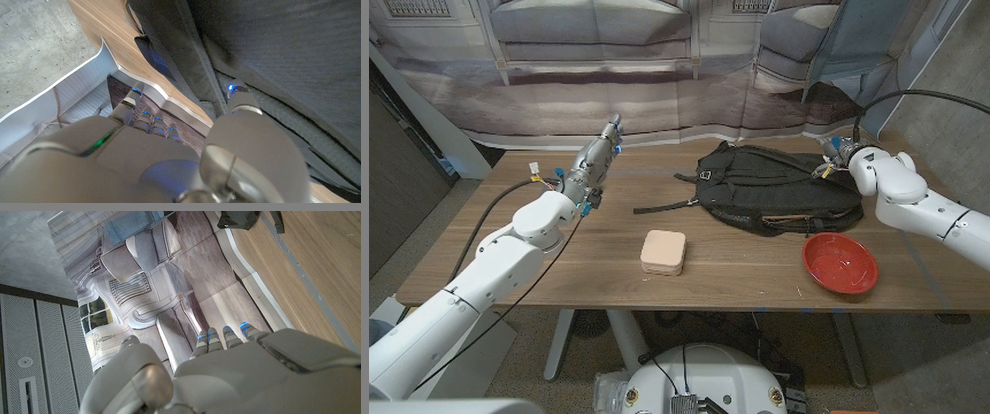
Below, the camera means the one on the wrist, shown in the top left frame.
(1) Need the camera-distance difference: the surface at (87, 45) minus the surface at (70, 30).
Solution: 8.8 cm.
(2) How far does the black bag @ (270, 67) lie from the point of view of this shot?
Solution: 13.2 cm.
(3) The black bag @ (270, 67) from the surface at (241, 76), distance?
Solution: 3.7 cm.
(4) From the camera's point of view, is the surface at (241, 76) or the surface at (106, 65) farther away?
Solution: The surface at (106, 65).
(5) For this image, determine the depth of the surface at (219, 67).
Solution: 16.9 cm.
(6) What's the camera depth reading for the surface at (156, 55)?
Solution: 20.0 cm.
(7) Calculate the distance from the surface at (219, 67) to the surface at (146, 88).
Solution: 32.6 cm.
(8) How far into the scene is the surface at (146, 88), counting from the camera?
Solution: 44.9 cm.
